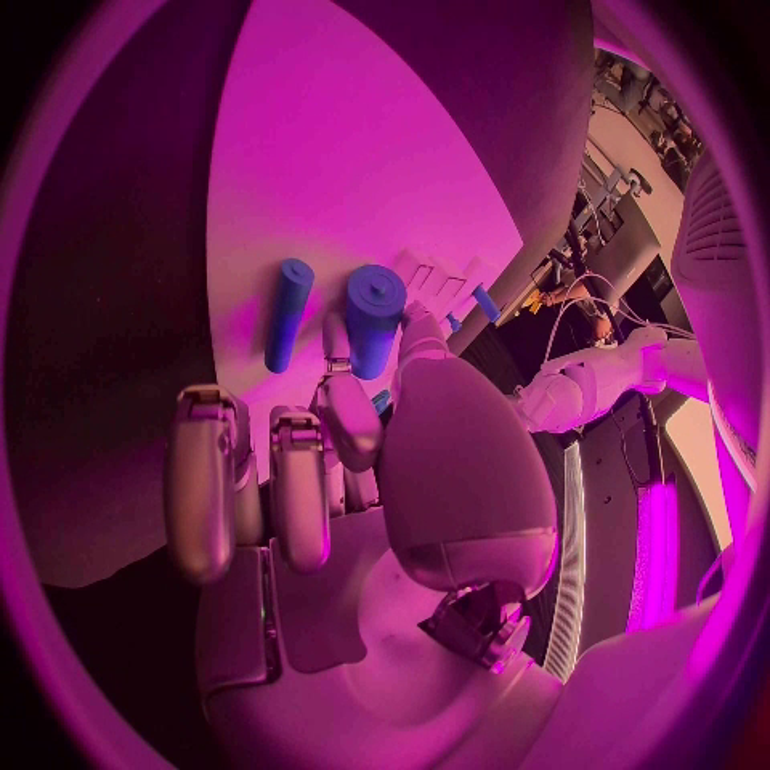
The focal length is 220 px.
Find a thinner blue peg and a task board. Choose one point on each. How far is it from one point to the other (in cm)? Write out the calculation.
Thinner blue peg: at (289, 312), depth ≈ 8.4 cm
Task board: at (321, 161), depth ≈ 5.9 cm
Offset across the image ≈ 4.2 cm
Depth offset = 8.4 − 5.9 = 2.5 cm
Straight-line distance = √(offset across the image² + depth offset²) = √(4.2² + 2.5²) = 4.9 cm
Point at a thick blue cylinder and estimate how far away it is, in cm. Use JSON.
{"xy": [372, 318], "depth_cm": 10.8}
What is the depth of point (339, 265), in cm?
10.3
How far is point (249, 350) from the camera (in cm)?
10.3
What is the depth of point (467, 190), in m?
0.113
